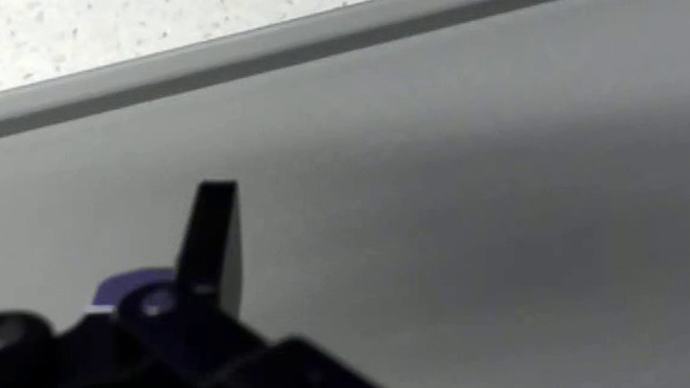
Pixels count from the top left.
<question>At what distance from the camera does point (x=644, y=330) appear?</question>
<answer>0.42 m</answer>
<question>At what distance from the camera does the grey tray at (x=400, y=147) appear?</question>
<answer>0.38 m</answer>
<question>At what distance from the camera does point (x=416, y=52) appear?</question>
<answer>0.37 m</answer>
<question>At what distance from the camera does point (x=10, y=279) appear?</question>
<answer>0.39 m</answer>
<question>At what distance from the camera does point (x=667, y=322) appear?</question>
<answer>0.42 m</answer>
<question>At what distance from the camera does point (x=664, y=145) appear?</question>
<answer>0.39 m</answer>
